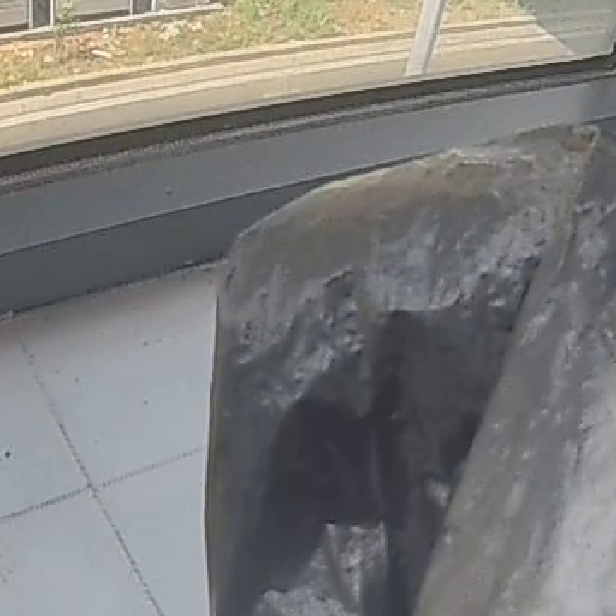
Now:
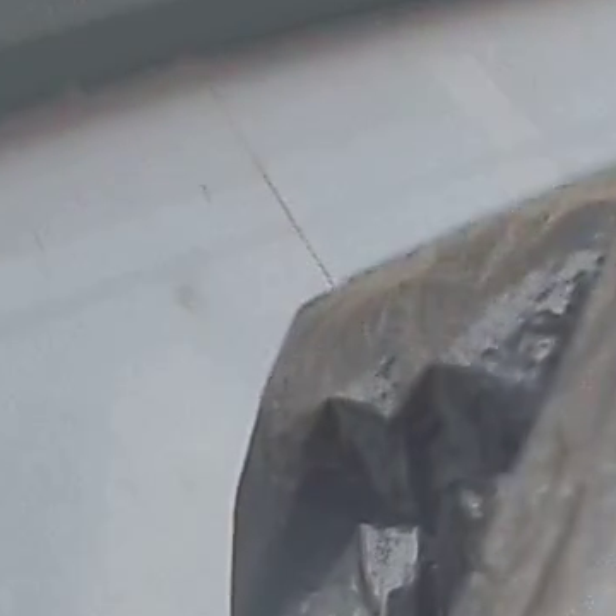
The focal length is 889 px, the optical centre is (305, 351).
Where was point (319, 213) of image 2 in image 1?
[169, 404]
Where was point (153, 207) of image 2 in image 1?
[8, 392]
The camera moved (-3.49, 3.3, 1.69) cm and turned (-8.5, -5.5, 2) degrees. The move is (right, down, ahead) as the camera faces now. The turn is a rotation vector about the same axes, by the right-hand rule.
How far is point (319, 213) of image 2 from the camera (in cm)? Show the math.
Same point in image 1: (169, 404)
Lens distortion: small
With the camera's turn undone = (169, 404) rotated by (8.5, 5.5, -2) degrees = (255, 275)
Parallax in x = 255 - 319 = -64 px
Pixels from centre = 255 - 305 = -50 px
Depth = (focal length · move right - pixels from centre · move ahead) / parallax = (889 · (-3.49) - (-50) · 1.69) / (-64) = (-3102.61 - (-84.5)) / (-64) = -3018.11 / (-64) = 47.2 cm
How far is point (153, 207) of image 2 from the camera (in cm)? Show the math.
Same point in image 1: (8, 392)
Lens distortion: too large to triangulate
Estimated depth ≈ 46.7 cm
